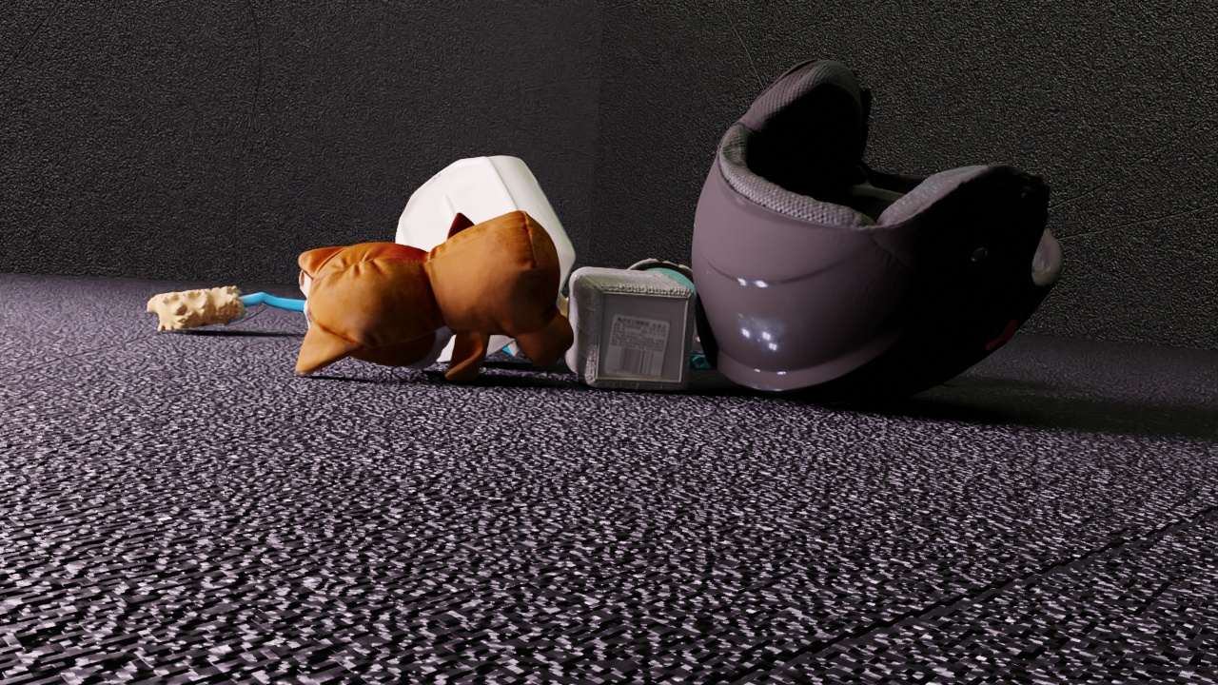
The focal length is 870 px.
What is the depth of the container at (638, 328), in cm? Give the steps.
Edges: (569, 323), (694, 323)
Actual size ~ 9.9 cm
Apparent size = 694 - 569 = 125 px
Depth = focal length * actual size / apparent size = 870 * 9.9 / 125 = 68.9 cm
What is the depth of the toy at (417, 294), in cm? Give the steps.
Edges: (296, 369), (568, 320)
Actual size ~ 20.7 cm
Apparent size = sqrt((568 - 296)**2 + (369 - 320)**2) = 276 px
Depth = focal length * actual size / apparent size = 870 * 20.7 / 276 = 65.2 cm
